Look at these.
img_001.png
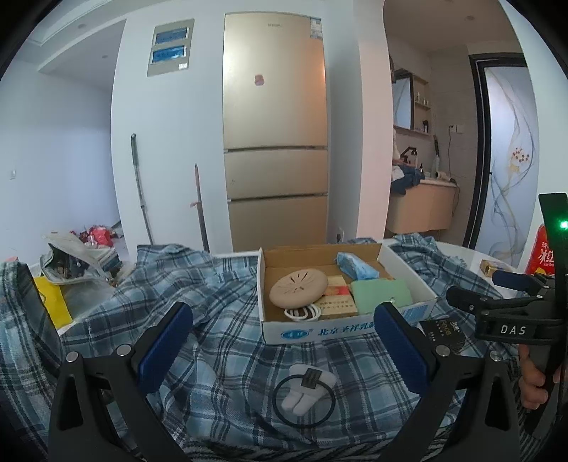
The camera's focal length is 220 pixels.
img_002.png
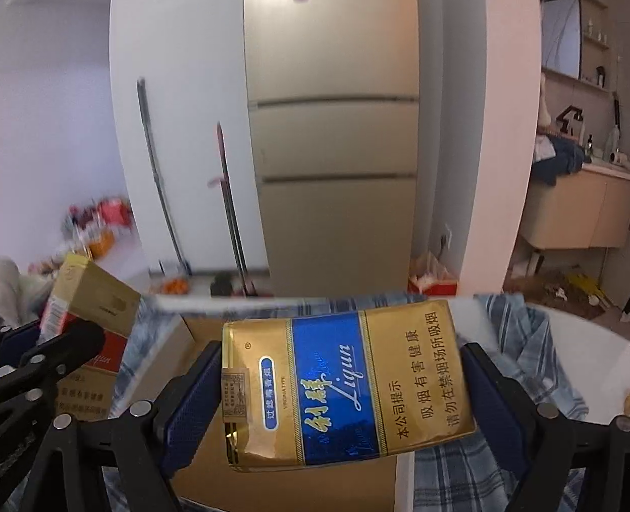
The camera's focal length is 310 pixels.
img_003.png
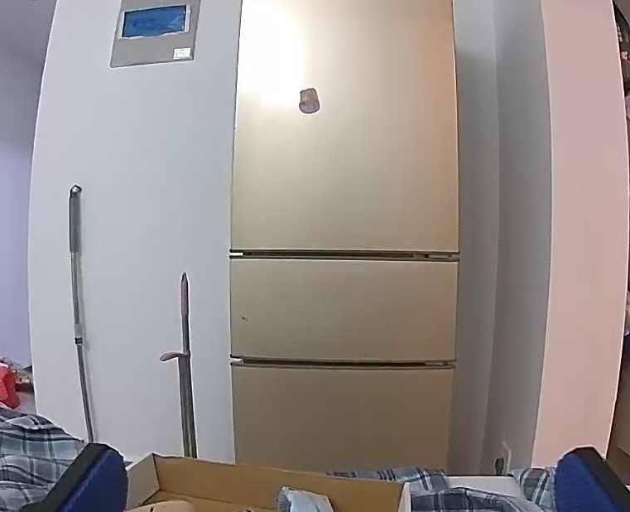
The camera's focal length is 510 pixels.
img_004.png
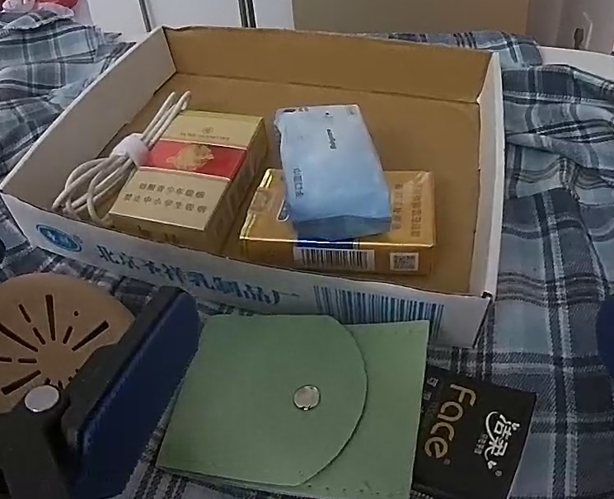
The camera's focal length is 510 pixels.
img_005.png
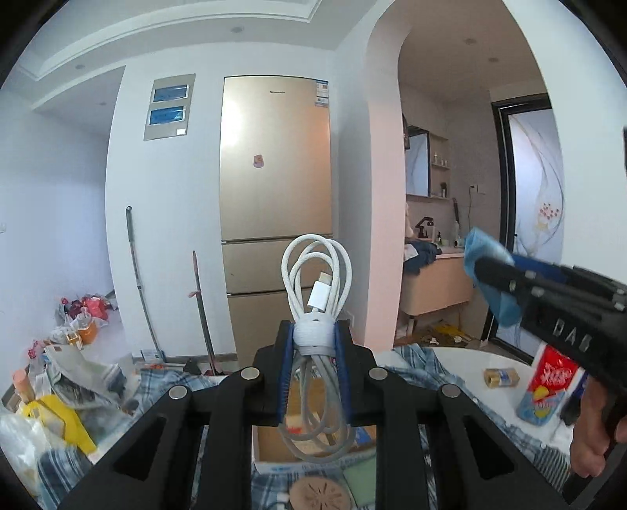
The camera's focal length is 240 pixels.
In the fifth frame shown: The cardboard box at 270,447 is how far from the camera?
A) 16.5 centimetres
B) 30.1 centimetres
B)
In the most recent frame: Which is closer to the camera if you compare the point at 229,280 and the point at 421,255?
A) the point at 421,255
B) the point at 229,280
B)
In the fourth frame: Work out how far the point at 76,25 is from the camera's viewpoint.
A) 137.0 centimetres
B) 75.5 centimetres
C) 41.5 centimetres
C)
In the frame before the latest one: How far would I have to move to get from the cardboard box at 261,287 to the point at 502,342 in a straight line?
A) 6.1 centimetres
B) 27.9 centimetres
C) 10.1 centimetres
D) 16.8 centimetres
C)
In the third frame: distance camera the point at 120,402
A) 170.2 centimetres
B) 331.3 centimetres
A)
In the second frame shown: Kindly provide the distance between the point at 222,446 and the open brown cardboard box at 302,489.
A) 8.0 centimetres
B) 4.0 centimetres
A)
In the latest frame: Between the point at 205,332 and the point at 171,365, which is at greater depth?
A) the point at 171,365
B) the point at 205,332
A)
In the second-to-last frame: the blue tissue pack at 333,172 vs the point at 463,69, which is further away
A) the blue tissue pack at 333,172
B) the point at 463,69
B)
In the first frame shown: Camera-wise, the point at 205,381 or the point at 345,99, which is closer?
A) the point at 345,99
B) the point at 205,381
B)
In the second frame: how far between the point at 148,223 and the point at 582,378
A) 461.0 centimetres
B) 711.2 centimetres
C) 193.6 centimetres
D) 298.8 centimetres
C)
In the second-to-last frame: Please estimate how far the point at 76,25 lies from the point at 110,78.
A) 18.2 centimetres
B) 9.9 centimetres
A)
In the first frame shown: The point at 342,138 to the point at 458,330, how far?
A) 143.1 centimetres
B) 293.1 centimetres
A)
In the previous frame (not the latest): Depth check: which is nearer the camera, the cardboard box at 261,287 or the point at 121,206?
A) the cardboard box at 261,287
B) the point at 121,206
A)
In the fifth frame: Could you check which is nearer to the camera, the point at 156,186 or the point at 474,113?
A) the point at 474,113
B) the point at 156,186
B)
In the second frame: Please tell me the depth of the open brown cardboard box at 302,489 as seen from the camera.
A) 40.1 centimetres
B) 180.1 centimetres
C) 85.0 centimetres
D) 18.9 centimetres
D)
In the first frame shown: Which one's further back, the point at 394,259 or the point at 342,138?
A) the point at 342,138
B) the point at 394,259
A)
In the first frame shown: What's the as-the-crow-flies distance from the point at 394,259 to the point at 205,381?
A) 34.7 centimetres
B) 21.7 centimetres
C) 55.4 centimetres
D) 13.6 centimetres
A)
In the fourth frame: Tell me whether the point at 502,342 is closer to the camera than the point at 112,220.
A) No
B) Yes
B)
